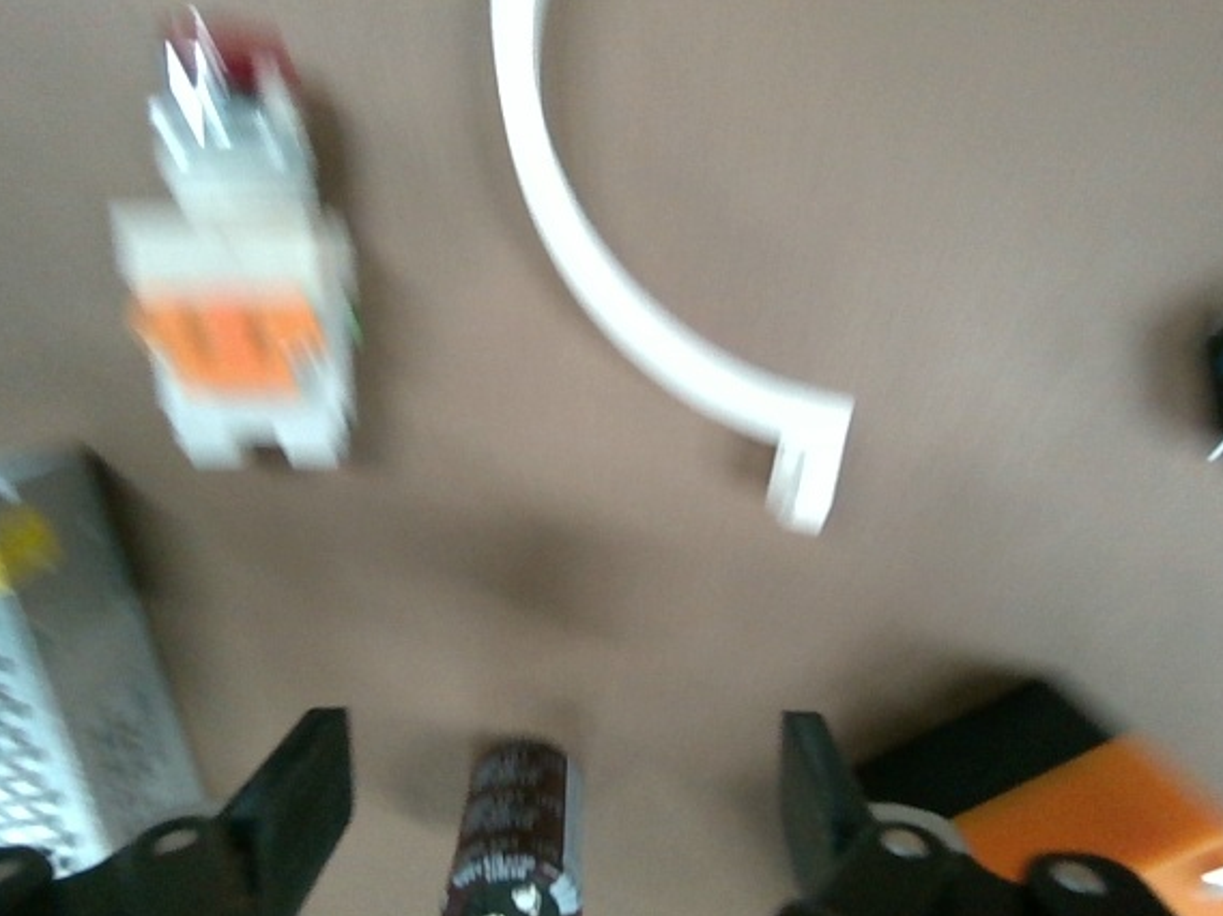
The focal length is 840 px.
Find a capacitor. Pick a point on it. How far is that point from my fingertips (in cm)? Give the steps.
Where the fingertips would meet: at (564, 767), depth ≈ 16.4 cm
Capacitor: at (514, 854), depth ≈ 17.1 cm
Ahead = object depth - fingertip depth = 17.1 - 16.4 = 0.7 cm
Right of the fingertips ≈ -1.1 cm
Down from the fingertips ≈ 2.1 cm
Distance = sqrt(ahead^2 + right^2 + down^2) = sqrt(0.7^2 + (-1.1)^2 + 2.1^2) = 2.5 cm
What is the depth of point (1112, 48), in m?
0.180
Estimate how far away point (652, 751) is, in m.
0.215
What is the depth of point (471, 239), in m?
0.184
